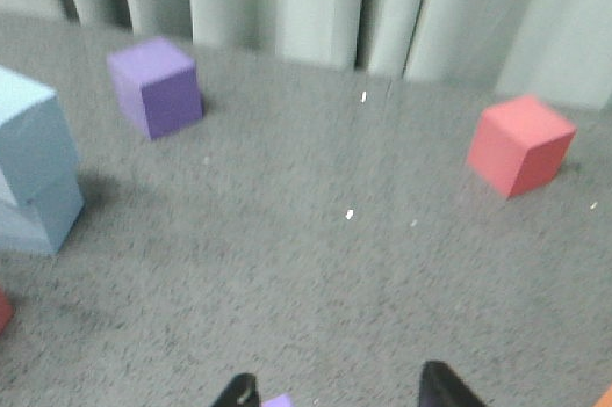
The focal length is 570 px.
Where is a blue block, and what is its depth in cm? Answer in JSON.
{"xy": [21, 149], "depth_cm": 38.6}
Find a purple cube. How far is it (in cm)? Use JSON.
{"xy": [153, 75], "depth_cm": 52.5}
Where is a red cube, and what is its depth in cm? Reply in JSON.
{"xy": [522, 139], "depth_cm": 50.5}
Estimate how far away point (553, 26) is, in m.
0.633
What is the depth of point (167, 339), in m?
0.414
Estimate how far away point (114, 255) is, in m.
0.461
